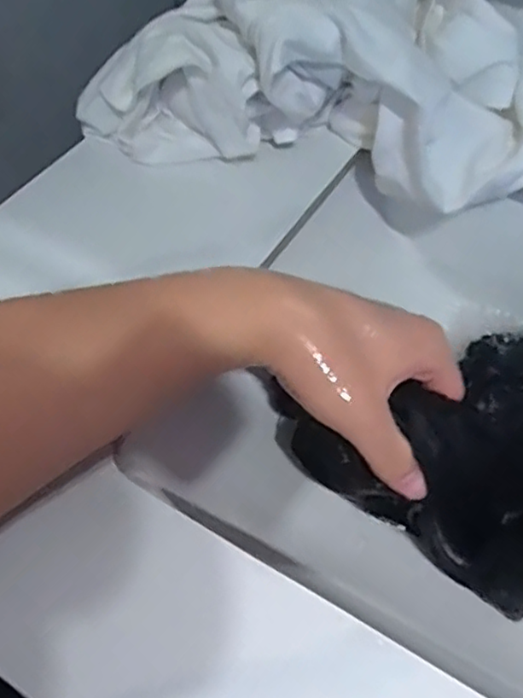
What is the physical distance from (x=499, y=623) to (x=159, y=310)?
26.4 cm

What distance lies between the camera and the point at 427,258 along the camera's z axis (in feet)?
1.627

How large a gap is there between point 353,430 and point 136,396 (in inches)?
4.23

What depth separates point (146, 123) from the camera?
43.2 cm

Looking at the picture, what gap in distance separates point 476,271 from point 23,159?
37.8 cm

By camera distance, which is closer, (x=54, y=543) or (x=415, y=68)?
(x=54, y=543)

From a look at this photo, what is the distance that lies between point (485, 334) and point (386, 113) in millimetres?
188

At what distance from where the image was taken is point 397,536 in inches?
15.34

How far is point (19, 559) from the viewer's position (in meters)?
0.285

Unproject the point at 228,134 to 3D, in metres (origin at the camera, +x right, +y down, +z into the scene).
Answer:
(-0.022, -0.142, 0.422)

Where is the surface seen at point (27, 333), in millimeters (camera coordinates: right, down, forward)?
(-99, -7, 273)

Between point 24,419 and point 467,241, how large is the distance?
1.150 ft

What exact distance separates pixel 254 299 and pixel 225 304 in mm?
14

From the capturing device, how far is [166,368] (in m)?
0.293

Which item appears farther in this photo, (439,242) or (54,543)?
(439,242)

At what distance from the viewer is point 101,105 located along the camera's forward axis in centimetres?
44.6

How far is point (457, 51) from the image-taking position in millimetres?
433

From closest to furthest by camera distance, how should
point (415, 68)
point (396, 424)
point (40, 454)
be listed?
point (40, 454)
point (396, 424)
point (415, 68)

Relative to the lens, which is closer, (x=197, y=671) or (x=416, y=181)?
(x=197, y=671)

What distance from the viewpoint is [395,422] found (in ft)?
1.049

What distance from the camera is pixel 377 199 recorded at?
18.75 inches

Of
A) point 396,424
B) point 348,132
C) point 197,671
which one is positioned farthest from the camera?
point 348,132

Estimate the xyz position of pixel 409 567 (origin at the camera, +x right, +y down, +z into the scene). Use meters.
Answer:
(0.088, 0.131, 0.384)
